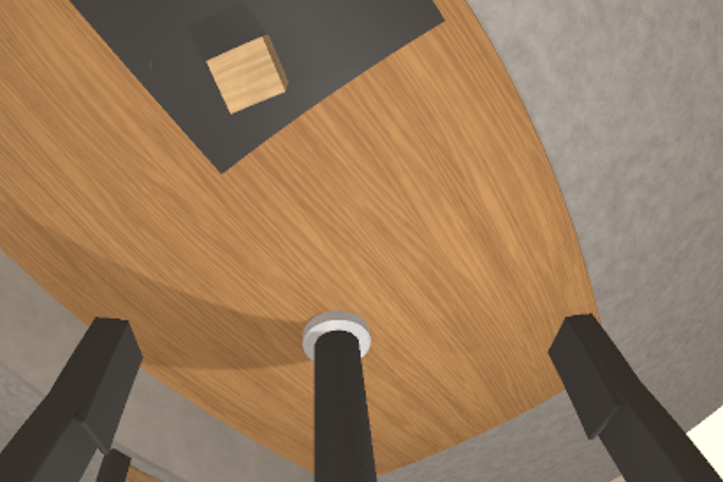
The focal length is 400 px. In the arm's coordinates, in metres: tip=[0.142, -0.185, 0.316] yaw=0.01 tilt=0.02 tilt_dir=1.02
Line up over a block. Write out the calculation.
Block: pixel (248, 74)
Where the gripper would land: (321, 89)
Error right in the picture ≈ -0.061 m
Error up in the picture ≈ 0.023 m
Picture right, in the arm's axes = (cos(yaw), sin(yaw)) = (cos(0.01), sin(0.01)) = (1.000, 0.010)
Picture up, in the arm's axes = (-sin(yaw), cos(yaw)) = (-0.010, 1.000)
Move = error right × picture right + error up × picture up = -0.061 × (1.000, 0.010) + 0.023 × (-0.010, 1.000) = (-0.061, 0.022) m
New position = tip + move = (0.142, -0.185) + (-0.061, 0.022) = (0.081, -0.163) m
Distance to move = √((-0.061)² + 0.022²) = 0.065 m
Lined up before the move (within 0.02 m)? 0.065 ≥ 0.02, so no
